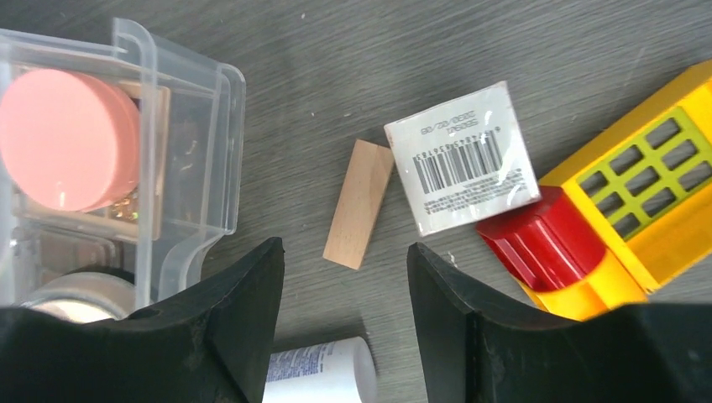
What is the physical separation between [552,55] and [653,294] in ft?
0.477

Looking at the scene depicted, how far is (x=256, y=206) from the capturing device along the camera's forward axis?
241 mm

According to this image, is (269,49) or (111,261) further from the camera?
(269,49)

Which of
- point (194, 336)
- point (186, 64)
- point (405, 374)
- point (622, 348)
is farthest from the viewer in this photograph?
point (405, 374)

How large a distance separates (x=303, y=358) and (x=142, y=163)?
0.513 ft

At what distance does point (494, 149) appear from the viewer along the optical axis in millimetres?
162

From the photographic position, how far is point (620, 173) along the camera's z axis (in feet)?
0.636

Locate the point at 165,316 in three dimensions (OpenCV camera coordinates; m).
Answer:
(-0.037, 0.022, 0.071)

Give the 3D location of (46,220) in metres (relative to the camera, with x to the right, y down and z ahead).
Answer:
(-0.146, 0.007, 0.171)

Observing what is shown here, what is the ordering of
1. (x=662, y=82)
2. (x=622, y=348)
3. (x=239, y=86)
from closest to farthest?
(x=622, y=348), (x=239, y=86), (x=662, y=82)

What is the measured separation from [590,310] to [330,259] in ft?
0.441

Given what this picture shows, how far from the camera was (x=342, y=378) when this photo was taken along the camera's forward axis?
20.4cm

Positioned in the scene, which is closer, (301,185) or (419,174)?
(419,174)

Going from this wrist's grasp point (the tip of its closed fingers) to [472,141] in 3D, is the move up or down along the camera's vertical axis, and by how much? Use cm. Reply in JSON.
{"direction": "up", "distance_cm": 4.7}

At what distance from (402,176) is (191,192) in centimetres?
9.7

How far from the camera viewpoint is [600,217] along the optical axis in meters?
0.159

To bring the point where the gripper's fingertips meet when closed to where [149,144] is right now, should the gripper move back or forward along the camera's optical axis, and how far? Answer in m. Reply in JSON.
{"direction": "back", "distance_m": 0.041}

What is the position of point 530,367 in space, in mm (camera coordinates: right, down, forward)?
(26, 23, 52)

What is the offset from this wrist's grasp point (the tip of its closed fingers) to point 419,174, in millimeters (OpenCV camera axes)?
(35, -33, 21)

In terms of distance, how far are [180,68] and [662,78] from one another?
230 mm

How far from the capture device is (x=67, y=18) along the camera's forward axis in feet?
0.806

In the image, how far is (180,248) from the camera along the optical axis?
15.0 cm

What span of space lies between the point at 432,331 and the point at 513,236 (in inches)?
2.95

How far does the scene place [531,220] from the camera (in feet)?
0.502

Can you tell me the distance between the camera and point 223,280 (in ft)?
0.322

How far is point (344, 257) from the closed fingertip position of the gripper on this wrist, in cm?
7.1

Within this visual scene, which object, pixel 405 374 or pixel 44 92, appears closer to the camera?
pixel 44 92
